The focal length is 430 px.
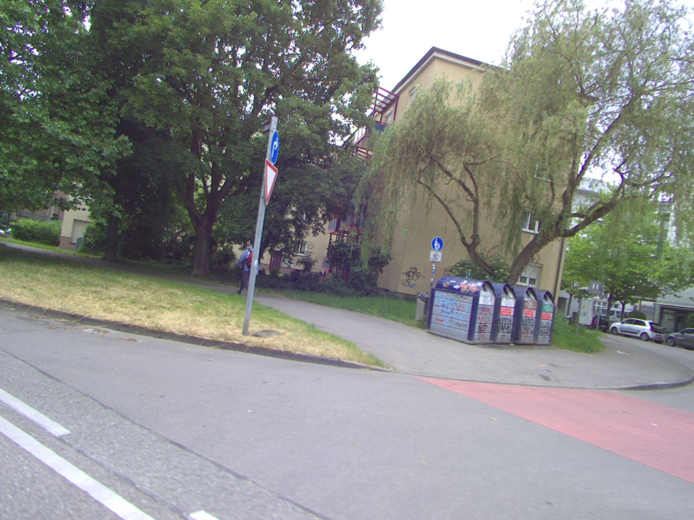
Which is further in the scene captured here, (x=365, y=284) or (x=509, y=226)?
(x=365, y=284)

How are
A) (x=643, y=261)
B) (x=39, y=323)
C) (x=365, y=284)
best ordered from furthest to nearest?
(x=643, y=261) > (x=365, y=284) > (x=39, y=323)

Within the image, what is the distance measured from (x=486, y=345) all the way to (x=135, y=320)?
8.49 metres

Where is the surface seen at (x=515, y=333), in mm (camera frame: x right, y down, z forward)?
(4908, 2086, 12546)

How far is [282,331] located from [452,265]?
1583 centimetres

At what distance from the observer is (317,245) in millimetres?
42441

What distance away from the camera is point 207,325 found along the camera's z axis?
319 inches

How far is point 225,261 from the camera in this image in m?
31.3

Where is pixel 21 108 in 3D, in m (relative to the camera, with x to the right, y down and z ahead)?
(-10.32, -4.61, 13.52)

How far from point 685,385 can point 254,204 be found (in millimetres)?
15368

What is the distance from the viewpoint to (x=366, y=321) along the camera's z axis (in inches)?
499

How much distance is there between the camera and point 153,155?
1781 cm

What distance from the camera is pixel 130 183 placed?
80.3 feet

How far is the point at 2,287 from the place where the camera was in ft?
29.9

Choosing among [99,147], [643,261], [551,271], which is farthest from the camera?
[643,261]

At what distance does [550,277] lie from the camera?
24472 mm

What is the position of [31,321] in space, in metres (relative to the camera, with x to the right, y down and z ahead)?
(-5.36, 1.01, 7.15)

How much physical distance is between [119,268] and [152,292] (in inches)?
384

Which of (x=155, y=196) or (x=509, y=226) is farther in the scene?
(x=155, y=196)

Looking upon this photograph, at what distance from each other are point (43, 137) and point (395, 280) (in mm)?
16168

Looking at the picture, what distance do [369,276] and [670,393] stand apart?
14.4m

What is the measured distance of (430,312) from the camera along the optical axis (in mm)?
12357

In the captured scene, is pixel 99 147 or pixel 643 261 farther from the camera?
pixel 643 261
